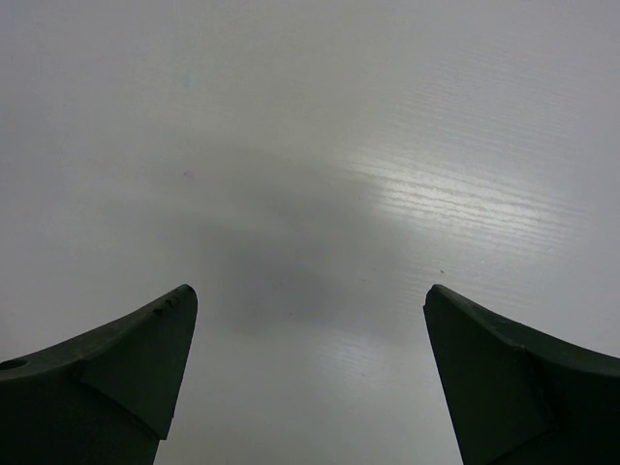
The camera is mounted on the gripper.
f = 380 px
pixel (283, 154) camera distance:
275 mm
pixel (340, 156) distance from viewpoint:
271 mm
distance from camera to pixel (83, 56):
284 mm
